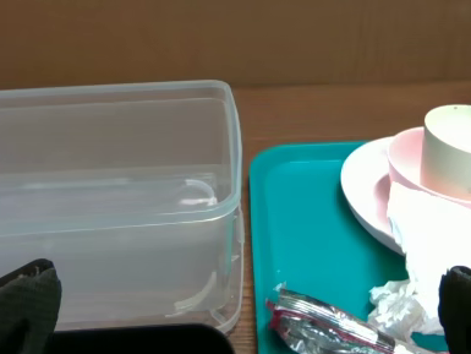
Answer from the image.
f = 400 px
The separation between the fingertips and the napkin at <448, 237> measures 8.9 in.
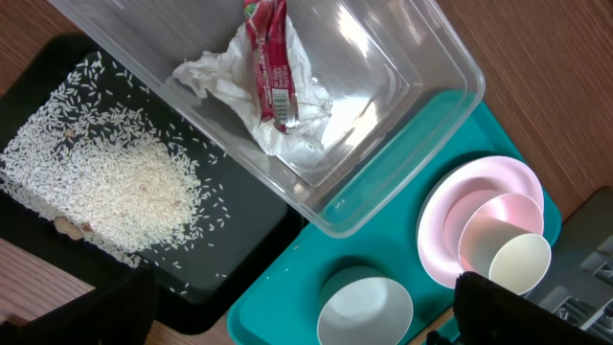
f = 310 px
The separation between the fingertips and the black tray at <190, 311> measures 12.7 in.
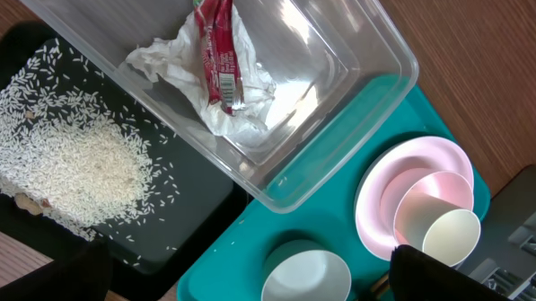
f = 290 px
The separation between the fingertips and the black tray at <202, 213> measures 10.8 in.
